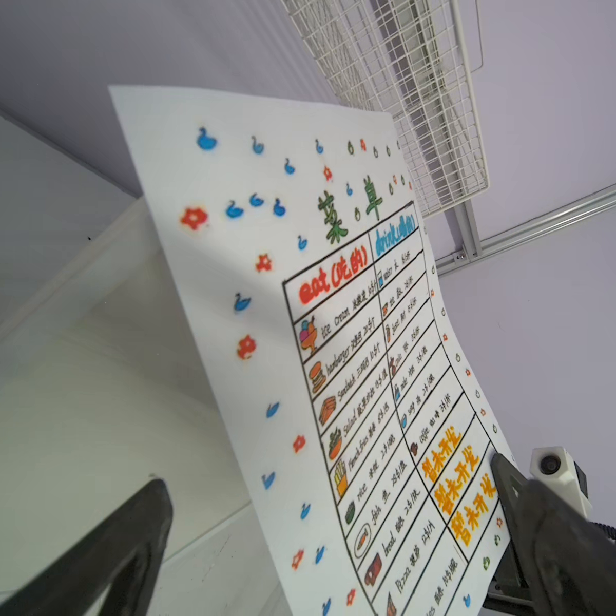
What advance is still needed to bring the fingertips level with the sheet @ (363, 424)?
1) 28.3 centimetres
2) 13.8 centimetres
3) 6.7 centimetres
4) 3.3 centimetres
3
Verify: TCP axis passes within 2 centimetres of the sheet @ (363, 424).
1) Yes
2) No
2
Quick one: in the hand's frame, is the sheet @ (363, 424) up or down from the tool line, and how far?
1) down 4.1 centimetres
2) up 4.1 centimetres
1
